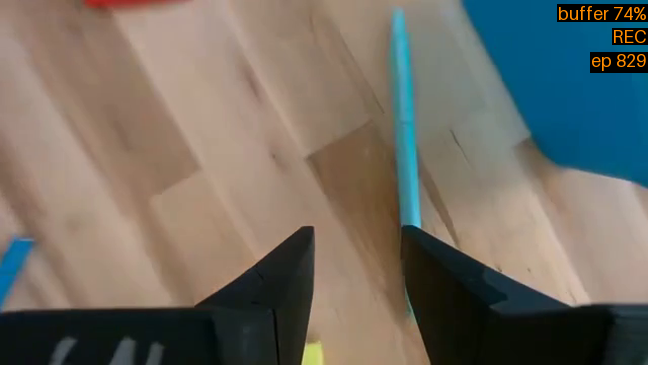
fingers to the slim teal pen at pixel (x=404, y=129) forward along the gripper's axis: 4.9 cm
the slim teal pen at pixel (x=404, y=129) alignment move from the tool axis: right 2.2 cm / up 2.7 cm
